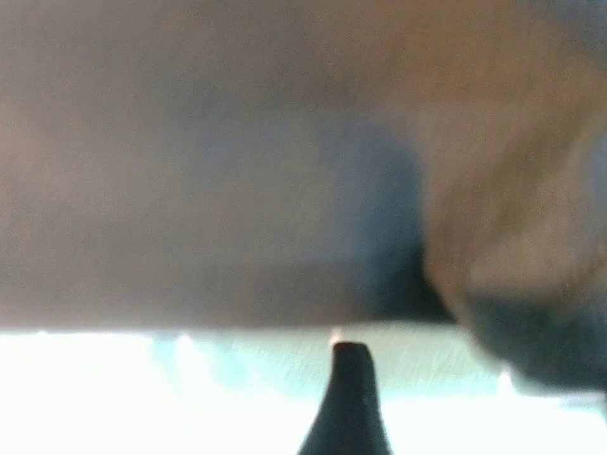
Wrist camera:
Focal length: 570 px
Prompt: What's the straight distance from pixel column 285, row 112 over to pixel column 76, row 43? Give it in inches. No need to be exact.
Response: It comes to 2 in.

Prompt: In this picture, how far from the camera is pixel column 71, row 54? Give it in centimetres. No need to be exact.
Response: Depth: 13 cm.

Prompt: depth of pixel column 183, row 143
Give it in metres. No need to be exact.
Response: It's about 0.14 m away.

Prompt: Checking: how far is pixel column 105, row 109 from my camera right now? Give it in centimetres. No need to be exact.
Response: Roughly 14 cm from the viewpoint.

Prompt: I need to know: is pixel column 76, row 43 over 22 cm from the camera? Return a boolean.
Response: False

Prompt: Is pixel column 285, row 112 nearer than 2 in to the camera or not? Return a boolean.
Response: False

